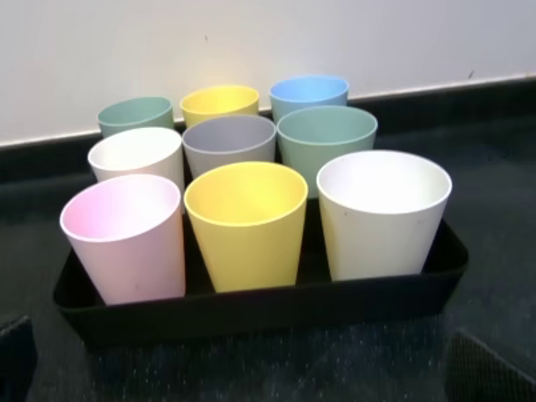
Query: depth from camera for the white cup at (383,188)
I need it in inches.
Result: 11.2 inches
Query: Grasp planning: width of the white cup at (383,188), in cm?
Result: 6.5 centimetres
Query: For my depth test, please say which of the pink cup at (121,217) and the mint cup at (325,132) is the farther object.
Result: the mint cup
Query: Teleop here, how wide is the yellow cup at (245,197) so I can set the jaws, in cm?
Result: 6.5 centimetres
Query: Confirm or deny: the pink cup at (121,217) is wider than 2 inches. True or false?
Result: true
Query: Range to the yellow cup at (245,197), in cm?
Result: 29.6 centimetres
